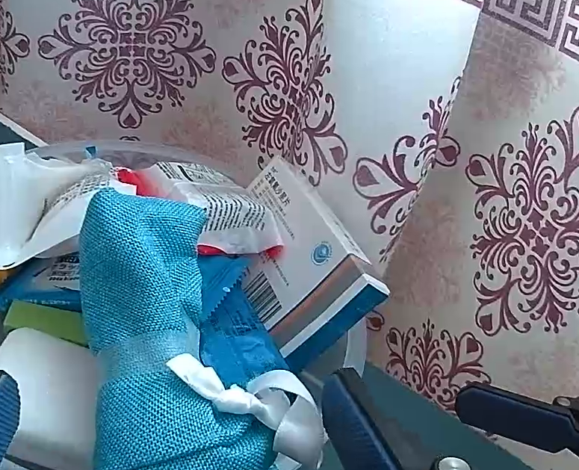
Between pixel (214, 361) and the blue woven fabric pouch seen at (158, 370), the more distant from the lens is pixel (214, 361).
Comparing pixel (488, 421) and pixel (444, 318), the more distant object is pixel (444, 318).
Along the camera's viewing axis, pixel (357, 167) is 22 cm out.
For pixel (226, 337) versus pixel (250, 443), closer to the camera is pixel (250, 443).
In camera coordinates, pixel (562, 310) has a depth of 24 cm.
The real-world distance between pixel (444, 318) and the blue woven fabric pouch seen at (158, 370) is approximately 25 cm.
